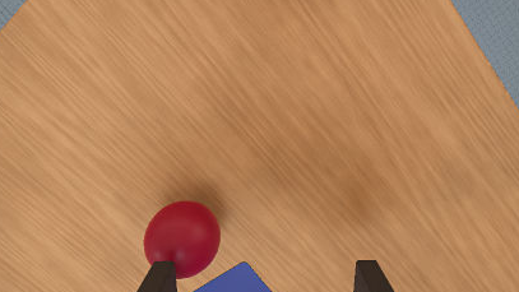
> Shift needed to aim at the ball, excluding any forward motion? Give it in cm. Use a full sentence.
Getting the TCP in line with the ball takes 4.0 centimetres left and 1.7 centimetres up.
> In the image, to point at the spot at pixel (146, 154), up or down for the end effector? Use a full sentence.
To be aimed dead at the spot at pixel (146, 154), I should move in my camera view up.
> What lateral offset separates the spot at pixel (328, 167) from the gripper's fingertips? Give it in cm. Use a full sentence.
The left/right displacement of the spot at pixel (328, 167) relative to the tool tip is 3.7 centimetres right.
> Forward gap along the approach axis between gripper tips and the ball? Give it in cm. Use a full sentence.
The along-axis distance from the fingertips to the ball works out to 0.9 centimetres.
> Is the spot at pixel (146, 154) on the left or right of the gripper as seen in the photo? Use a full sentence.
To line up with the spot at pixel (146, 154), the gripper must shift left.
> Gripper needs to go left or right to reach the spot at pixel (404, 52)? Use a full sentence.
Relative to the gripper, the spot at pixel (404, 52) is on the right.
